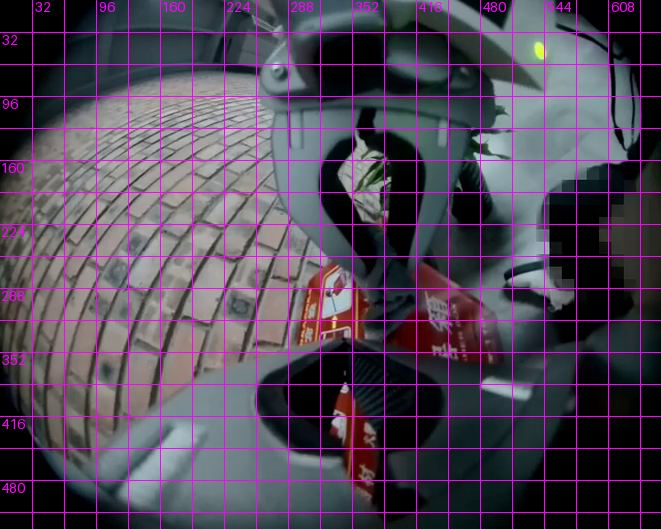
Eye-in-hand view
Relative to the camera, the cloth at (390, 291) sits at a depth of 0.10 meters.
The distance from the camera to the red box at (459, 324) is 0.19 meters.
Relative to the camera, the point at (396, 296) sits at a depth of 0.10 meters.
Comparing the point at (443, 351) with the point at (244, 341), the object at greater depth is the point at (244, 341).
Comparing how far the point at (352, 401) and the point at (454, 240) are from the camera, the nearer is the point at (352, 401).
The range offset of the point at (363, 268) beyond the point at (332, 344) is 0.03 meters.
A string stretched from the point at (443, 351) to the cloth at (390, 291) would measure 0.12 meters.
